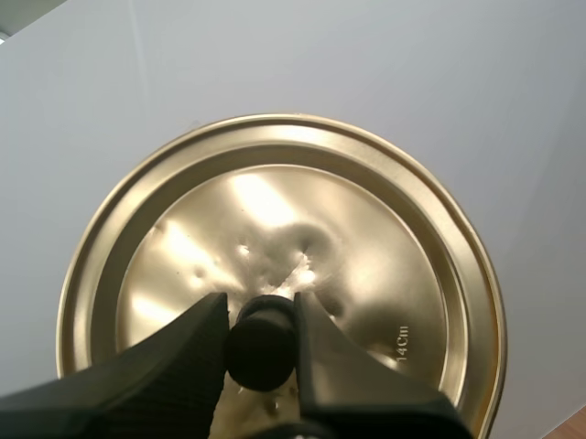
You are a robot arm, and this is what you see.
How far does the spot at pixel (x=355, y=88) lie from the point of view of this shot in inches? Answer in a sentence. Answer: The z-distance from the camera to the spot at pixel (x=355, y=88) is 15 inches.
What's the depth to the spot at pixel (x=472, y=64) in inches? Answer in a sentence. Answer: The image puts the spot at pixel (x=472, y=64) at a depth of 16 inches.
From the camera, how far is the spot at pixel (x=490, y=103) in inches? Answer in a sentence. Answer: The camera's distance to the spot at pixel (x=490, y=103) comes out to 16 inches.
What's the depth of the spot at pixel (x=515, y=162) in this frame in inches? Answer in a sentence. Answer: The range from the camera to the spot at pixel (x=515, y=162) is 17 inches.
Next, the distance between the spot at pixel (x=490, y=103) and the spot at pixel (x=472, y=64). Report lengths in inches. Answer in a sentence. Answer: The estimated distance from the spot at pixel (x=472, y=64) to the spot at pixel (x=490, y=103) is 2 inches.
